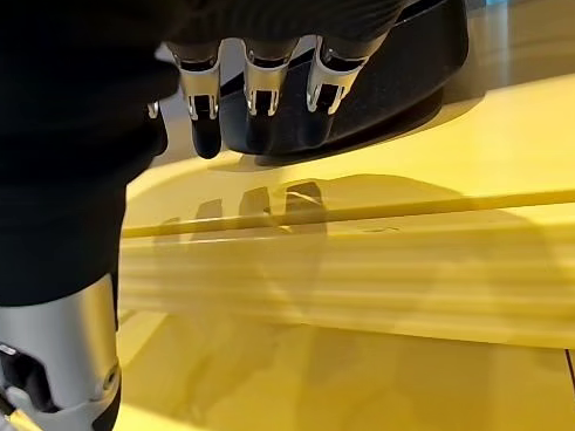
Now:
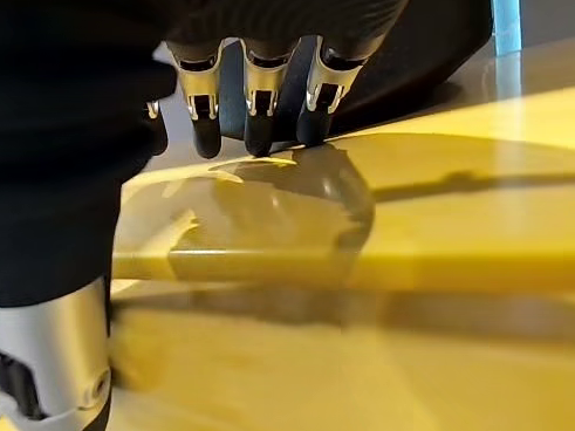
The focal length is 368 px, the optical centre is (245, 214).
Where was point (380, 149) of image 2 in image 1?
[403, 137]
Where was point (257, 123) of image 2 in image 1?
on the gripper
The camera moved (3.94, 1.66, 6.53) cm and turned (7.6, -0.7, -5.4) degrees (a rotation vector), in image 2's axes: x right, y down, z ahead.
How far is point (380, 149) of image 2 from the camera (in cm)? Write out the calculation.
Match in image 1: (403, 137)
Lens distortion: small
With the camera's turn undone = (403, 137) rotated by (-7.6, 0.7, 5.4) degrees = (410, 202)
Parallax in y = 202 - 149 = 53 px
Pixels from centre = 202 - 214 = -12 px
Depth = (focal length * move down - pixels from centre * move ahead) / parallax = (368 * 1.66 - (-12) * 6.53) / 53 = (610.88 - (-78.36)) / 53 = 689.24 / 53 = 13.0 cm
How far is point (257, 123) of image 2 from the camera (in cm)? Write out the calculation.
Match in image 1: it moves with the camera, so can't triangulate
Depth by eye ≈ 16.5 cm
